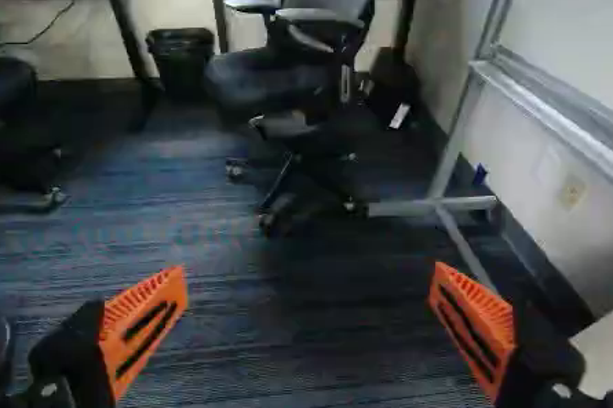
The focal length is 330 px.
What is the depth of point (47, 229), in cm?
131.3
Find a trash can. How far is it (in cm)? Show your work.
Position in the image: (181, 59)
Edge pixels: (179, 28), (179, 99)
Span in the image = 99 - 28 = 71 px
Actual span ≈ 42.8 cm
Depth = focal length * actual span / span in the image = 330 * 42.8 / 71 = 198.9 cm
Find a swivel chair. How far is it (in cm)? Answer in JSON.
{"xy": [306, 46], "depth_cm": 133.3}
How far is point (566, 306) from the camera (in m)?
1.047
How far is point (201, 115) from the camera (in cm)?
203.9
